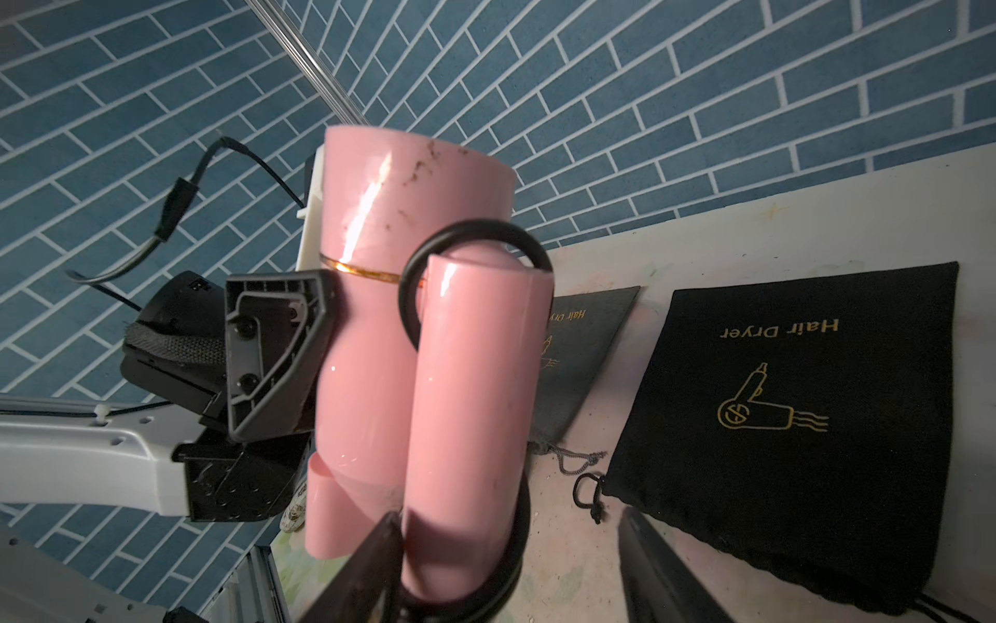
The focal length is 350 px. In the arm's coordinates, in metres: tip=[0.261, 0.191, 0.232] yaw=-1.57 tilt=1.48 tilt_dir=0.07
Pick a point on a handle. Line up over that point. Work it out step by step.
Handle: pixel (469, 404)
Going straight down, the gripper lands at: (504, 522)
Offset right in the picture ≈ 0.012 m (measured parallel to the ground, though from here the point appears left of the landing spot)
Offset up in the picture ≈ 0.008 m
Picture right, in the arm's axes = (cos(yaw), sin(yaw)) = (cos(-1.57), sin(-1.57)) = (0.001, -1.000)
Picture up, in the arm's axes = (-sin(yaw), cos(yaw)) = (1.000, 0.001)
Move = offset right × picture right + offset up × picture up = 0.012 × (0.001, -1.000) + 0.008 × (1.000, 0.001) = (0.008, -0.012) m
New position = tip + move = (0.261, 0.191) + (0.008, -0.012) = (0.269, 0.179) m
Length of the move = √(0.008² + (-0.012)²) = 0.014 m
Lined up before the move (within 0.02 m)? 0.014 < 0.02, so yes
